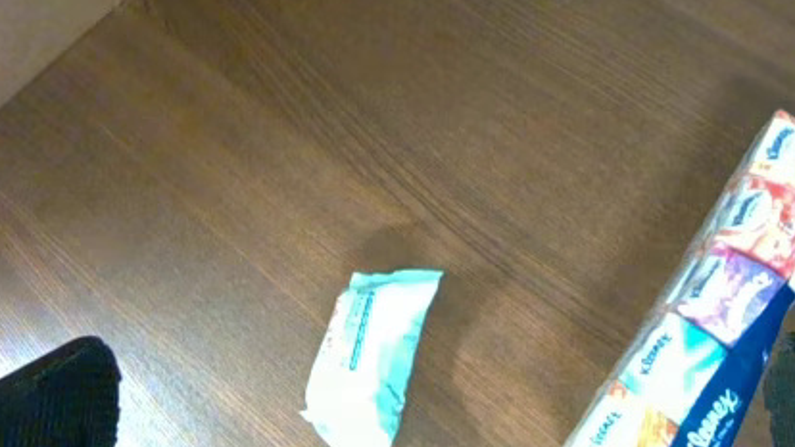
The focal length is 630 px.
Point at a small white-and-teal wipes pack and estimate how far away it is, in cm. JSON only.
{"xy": [363, 361], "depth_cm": 38.8}
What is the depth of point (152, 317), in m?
0.455
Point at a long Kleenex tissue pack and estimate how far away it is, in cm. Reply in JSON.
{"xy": [650, 444], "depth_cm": 34.6}
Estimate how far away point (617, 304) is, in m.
0.434
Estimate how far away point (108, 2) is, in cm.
56.9
